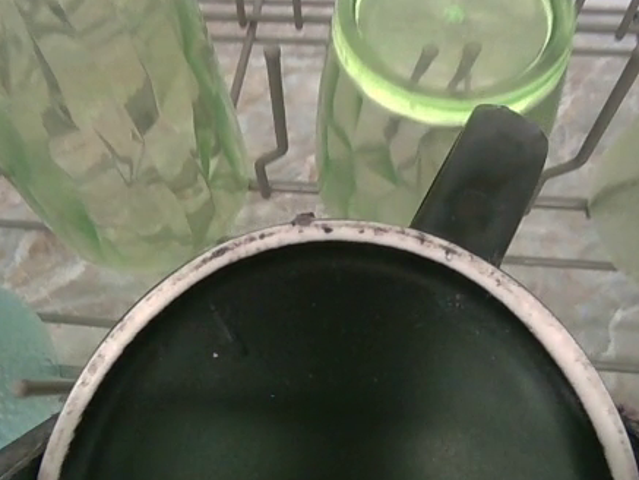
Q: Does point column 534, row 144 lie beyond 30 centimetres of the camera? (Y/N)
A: N.
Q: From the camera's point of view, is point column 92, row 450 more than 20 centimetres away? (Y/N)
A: N.
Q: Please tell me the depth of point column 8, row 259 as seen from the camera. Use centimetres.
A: 27.3 centimetres.
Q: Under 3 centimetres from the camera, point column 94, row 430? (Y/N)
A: N.
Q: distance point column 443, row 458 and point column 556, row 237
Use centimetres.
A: 20.6 centimetres.
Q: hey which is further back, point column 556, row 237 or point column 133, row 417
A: Point column 556, row 237.
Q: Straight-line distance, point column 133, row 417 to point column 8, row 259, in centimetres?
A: 22.8 centimetres.
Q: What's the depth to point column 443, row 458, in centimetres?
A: 7.9 centimetres.
